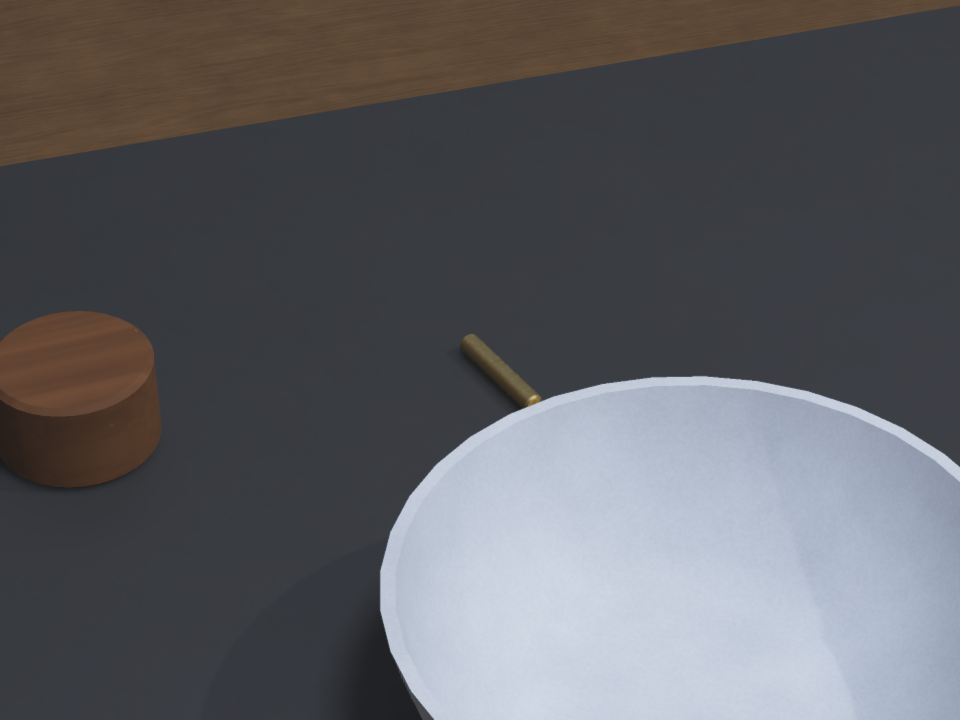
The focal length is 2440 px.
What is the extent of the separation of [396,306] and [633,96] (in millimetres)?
119

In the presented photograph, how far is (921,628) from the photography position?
0.511 m

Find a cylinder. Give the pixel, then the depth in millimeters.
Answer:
(77, 399), 556 millimeters

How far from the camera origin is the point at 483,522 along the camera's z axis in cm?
52.1

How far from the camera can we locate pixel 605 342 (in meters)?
0.612

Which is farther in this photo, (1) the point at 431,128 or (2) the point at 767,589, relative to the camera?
(1) the point at 431,128

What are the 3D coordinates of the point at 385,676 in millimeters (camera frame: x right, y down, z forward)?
(-20, 68, 521)

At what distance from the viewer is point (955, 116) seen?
693 mm

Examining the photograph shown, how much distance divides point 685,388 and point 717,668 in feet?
0.201

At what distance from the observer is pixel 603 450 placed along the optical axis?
53.5 cm

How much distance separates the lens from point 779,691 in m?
0.512

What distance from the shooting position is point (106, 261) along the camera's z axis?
0.639 m

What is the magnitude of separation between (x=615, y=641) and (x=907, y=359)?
12.8cm

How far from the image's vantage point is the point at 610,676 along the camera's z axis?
20.29 inches

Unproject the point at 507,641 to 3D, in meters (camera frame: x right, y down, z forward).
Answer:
(0.006, 0.059, 0.516)

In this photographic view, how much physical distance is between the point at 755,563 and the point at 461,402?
94 millimetres

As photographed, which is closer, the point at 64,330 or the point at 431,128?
the point at 64,330

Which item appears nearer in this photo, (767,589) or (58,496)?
(767,589)
